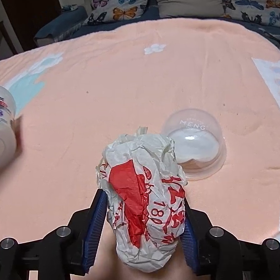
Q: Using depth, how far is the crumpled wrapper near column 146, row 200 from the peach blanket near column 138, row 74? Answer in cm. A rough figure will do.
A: 22
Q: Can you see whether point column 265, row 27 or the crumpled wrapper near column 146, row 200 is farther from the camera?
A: point column 265, row 27
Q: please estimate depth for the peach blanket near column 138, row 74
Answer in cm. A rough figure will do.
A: 28
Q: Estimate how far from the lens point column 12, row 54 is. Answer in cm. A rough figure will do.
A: 227
